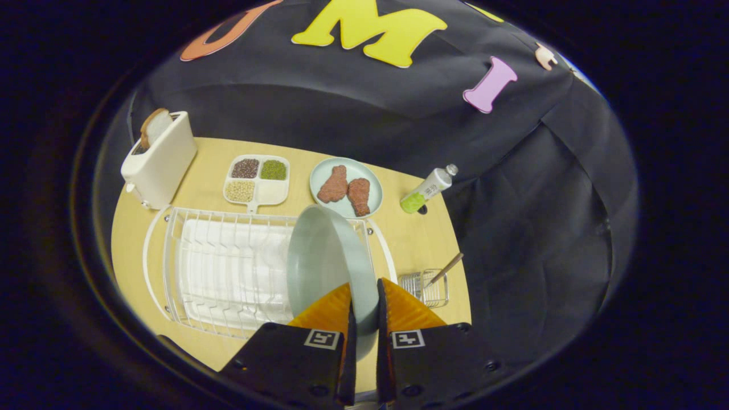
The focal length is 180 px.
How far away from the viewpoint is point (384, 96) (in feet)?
1.51

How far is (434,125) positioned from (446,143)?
0.393 ft

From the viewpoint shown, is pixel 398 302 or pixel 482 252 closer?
pixel 398 302

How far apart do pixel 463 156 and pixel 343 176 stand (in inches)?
22.94

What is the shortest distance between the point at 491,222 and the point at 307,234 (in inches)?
35.96

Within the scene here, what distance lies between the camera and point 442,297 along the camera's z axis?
1.453ft

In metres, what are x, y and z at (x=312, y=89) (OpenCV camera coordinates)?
(-0.166, -0.399, 0.398)

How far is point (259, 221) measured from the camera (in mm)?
351

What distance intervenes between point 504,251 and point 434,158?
63.5 cm

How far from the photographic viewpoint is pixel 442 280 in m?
0.48

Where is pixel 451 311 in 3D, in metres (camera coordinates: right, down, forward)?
(0.249, 0.351, 0.432)

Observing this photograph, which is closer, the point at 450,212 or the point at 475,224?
the point at 475,224

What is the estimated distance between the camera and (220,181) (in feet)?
1.15

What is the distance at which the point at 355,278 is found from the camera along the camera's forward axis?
10.8 cm

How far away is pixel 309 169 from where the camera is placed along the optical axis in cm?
50.5

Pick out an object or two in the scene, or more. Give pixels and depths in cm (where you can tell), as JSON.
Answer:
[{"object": "dish rack", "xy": [228, 273], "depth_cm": 25.9}, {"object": "plate", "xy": [327, 259]}]

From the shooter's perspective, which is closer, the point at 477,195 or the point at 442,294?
the point at 442,294

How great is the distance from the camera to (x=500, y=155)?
728 mm
